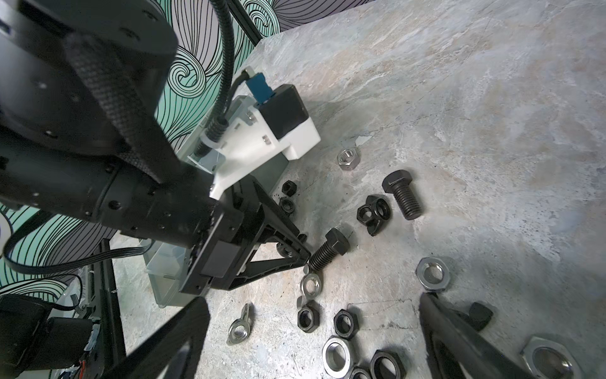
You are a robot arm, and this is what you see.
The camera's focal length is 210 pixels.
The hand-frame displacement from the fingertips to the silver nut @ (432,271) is 9 centimetres to the right, 4 centimetres down and 5 centimetres forward.
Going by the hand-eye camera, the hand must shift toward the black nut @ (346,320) down.
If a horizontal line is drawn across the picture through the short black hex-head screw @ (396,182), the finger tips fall below it.
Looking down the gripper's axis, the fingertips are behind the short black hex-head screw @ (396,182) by 11 centimetres.
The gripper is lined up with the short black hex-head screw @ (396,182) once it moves 8 centimetres to the right and 0 centimetres up.
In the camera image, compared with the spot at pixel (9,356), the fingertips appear higher.
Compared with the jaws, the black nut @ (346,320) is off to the right.
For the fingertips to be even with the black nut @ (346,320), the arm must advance 5 centimetres.
